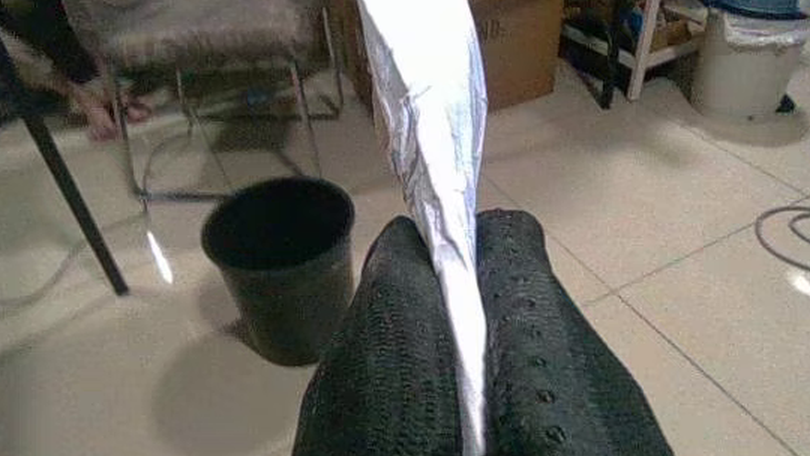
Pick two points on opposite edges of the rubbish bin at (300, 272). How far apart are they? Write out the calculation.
Physical size ≈ 18.8 cm
Endpoints: (222, 272), (351, 272)
Size in pixels = 351 − 222 = 129 px
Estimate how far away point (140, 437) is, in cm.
93.2
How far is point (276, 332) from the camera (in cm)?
93.2
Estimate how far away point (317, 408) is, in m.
0.06
